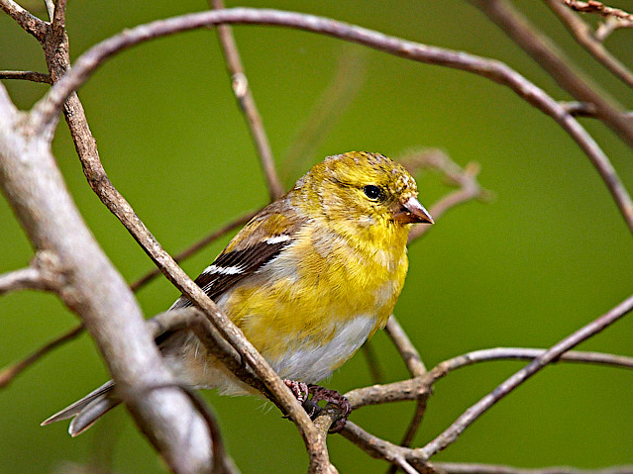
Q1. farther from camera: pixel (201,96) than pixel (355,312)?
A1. yes

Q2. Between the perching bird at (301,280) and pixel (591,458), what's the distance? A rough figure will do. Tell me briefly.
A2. 12 cm or so.

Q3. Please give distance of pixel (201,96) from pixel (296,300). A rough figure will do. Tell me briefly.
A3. About 10 cm apart.

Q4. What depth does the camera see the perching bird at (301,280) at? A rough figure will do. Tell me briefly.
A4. 32 cm or so.

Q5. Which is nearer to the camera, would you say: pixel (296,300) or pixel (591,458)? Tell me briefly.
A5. Pixel (296,300) is in front.

